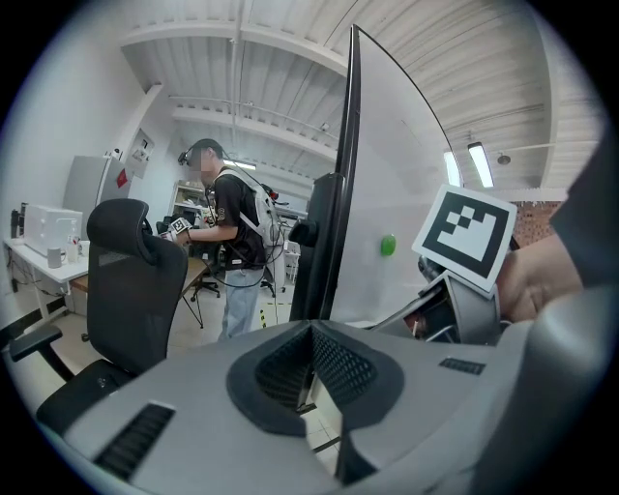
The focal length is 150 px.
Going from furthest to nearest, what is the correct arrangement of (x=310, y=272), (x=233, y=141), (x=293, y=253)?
(x=293, y=253), (x=233, y=141), (x=310, y=272)

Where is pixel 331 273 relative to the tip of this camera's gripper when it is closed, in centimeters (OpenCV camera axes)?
(1.4, -2.5, 3.6)

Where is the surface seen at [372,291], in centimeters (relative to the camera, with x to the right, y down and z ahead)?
(9.3, 6.8, 20.0)

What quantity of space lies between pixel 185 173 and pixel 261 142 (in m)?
2.502

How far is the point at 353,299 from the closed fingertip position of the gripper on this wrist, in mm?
88

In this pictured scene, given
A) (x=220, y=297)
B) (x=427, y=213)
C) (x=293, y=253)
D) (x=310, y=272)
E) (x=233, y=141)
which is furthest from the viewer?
(x=293, y=253)

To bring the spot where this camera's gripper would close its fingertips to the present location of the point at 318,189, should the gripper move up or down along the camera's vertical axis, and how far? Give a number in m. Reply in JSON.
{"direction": "up", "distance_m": 0.112}

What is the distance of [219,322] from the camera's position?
5.200 feet

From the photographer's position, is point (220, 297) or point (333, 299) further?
point (220, 297)

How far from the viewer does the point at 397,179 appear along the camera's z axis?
215mm

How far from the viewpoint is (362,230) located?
177 mm

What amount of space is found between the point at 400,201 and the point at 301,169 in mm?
4378

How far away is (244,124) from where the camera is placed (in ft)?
6.667

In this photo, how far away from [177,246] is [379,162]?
56.7 centimetres

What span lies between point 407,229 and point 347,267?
0.164m

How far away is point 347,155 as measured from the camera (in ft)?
0.511

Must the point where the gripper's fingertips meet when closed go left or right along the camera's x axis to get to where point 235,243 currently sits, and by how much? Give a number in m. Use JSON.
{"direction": "left", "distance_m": 0.377}

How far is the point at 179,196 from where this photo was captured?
9.914ft

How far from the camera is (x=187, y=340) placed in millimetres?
1104

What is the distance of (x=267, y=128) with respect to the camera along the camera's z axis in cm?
220.5

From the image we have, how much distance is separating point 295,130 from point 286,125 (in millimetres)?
193

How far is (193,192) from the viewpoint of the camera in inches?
134.87

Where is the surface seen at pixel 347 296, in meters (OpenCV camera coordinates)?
(0.047, 0.064, 0.174)

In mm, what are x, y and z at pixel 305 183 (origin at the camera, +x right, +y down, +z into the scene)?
(-146, -1971, 4410)

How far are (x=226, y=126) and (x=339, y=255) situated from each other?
10.572 ft

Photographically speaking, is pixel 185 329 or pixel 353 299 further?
pixel 185 329

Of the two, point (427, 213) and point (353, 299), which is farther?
point (427, 213)
